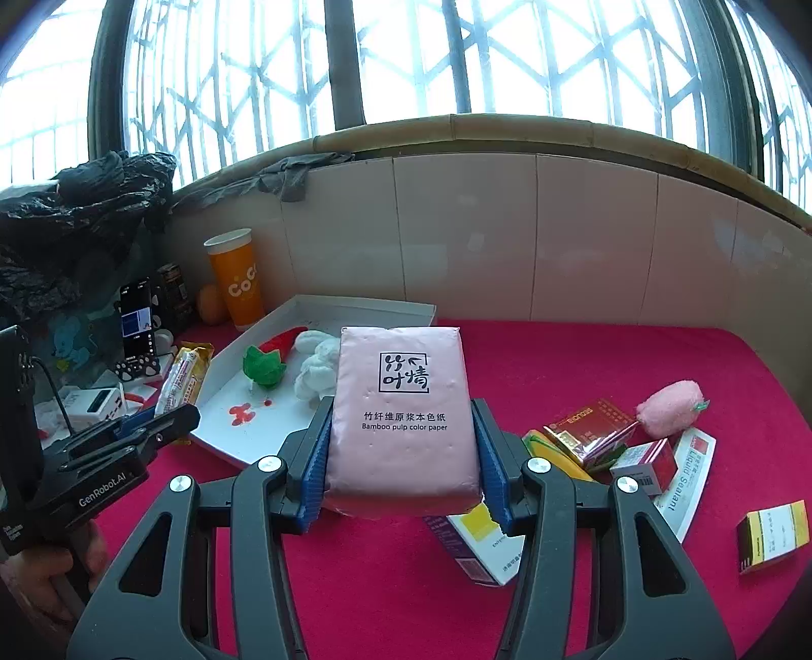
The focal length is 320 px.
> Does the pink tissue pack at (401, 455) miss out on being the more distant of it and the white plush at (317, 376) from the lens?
Yes
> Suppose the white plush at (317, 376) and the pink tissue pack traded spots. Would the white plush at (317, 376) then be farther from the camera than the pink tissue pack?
No
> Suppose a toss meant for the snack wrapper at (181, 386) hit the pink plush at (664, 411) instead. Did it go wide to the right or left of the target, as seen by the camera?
Right
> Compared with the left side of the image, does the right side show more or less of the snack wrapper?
Less
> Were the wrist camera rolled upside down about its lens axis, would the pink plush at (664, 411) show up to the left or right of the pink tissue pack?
Left
